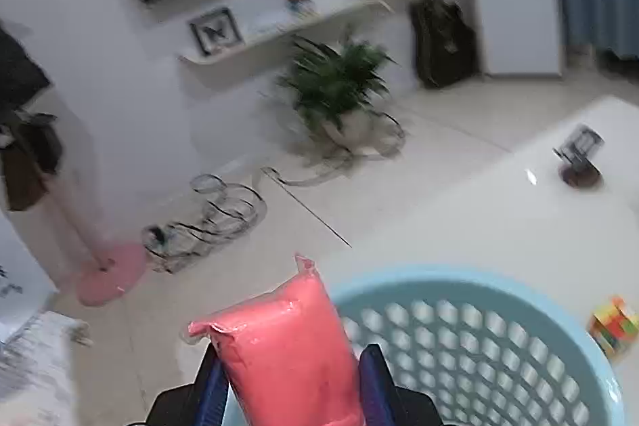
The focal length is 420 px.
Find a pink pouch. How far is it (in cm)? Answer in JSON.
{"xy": [291, 359], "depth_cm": 11.2}
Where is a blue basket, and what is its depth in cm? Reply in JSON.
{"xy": [534, 317], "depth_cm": 25.9}
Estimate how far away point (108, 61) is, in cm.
146.3
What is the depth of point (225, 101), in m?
1.779
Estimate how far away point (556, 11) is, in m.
1.570
